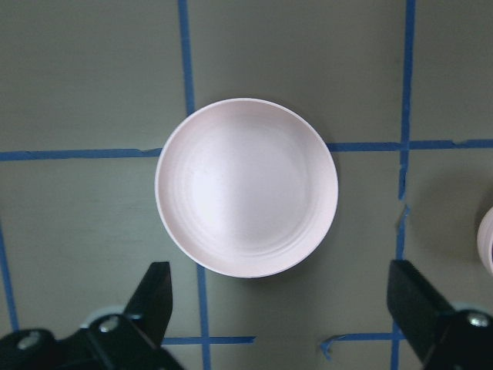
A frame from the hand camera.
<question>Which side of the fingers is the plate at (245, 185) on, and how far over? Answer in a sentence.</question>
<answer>The off-center distance of the plate at (245, 185) from the gripper centerline is 1.0 inches left.</answer>
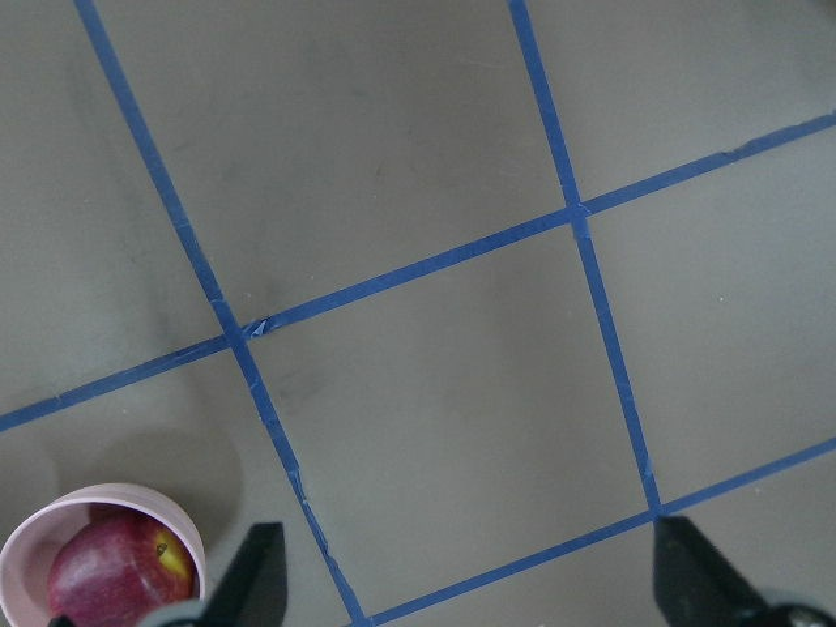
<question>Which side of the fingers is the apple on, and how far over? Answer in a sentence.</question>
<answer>The off-center distance of the apple from the gripper centerline is 7.3 inches left.</answer>
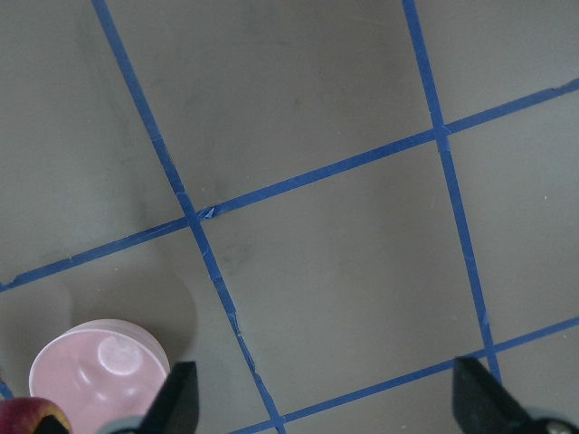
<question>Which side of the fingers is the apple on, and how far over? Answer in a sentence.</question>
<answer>The off-center distance of the apple from the gripper centerline is 7.4 inches left.</answer>
